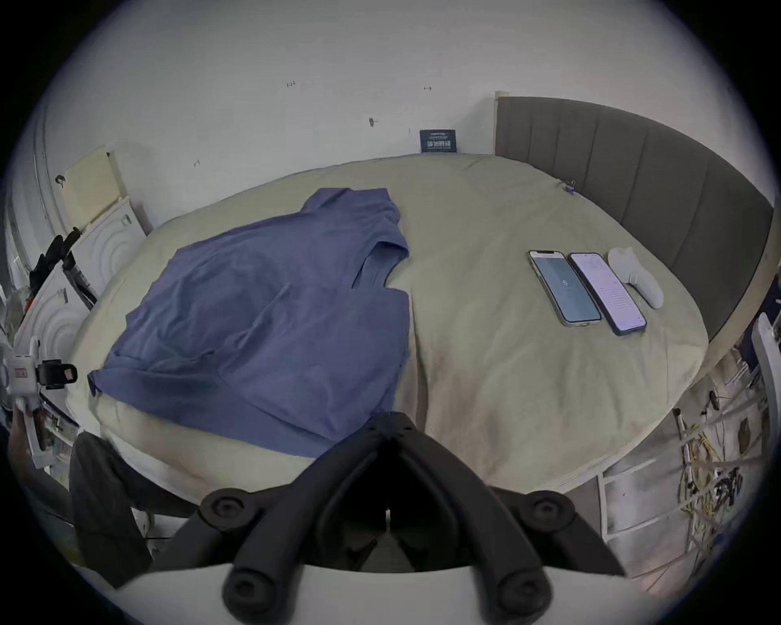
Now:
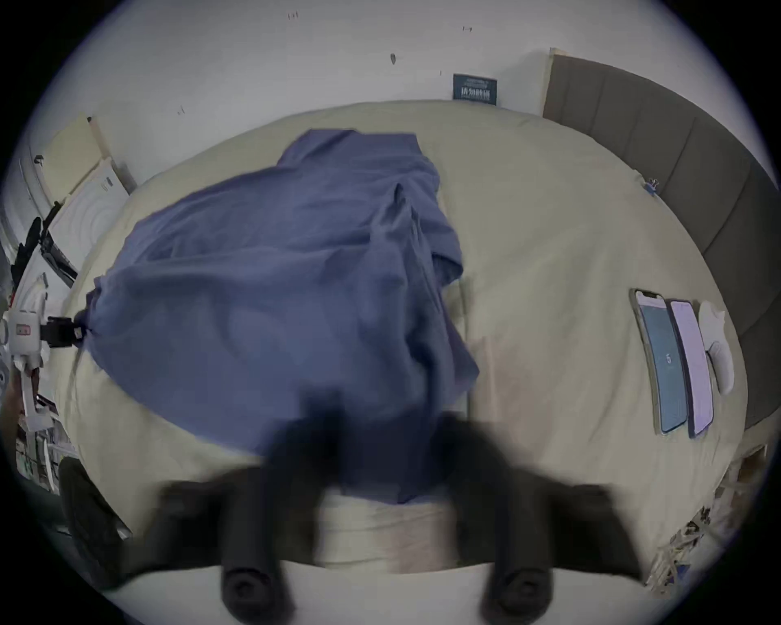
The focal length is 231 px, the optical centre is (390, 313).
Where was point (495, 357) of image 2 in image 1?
[421, 287]
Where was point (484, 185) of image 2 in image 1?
[425, 215]
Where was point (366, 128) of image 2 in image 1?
[356, 187]
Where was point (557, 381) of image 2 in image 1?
[459, 296]
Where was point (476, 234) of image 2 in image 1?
[415, 240]
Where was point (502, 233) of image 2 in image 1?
[431, 238]
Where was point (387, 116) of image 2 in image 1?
[368, 174]
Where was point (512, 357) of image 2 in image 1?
[430, 287]
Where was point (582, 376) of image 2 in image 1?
[477, 293]
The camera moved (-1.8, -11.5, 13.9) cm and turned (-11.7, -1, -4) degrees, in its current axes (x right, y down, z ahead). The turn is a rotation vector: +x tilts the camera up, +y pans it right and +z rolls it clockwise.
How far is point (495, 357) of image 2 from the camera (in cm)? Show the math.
Match in image 1: (421, 287)
Lens distortion: too large to triangulate
Depth ≈ 13.5 cm
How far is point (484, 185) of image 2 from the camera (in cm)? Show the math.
Match in image 1: (425, 215)
Lens distortion: too large to triangulate
Depth ≈ 22.4 cm
